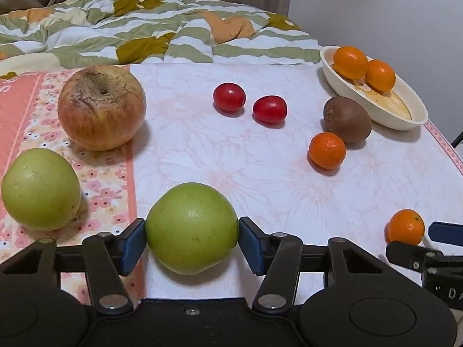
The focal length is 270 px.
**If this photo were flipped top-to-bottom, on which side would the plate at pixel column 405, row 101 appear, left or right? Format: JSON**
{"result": "right"}

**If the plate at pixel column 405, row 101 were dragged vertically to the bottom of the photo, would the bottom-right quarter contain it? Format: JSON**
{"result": "yes"}

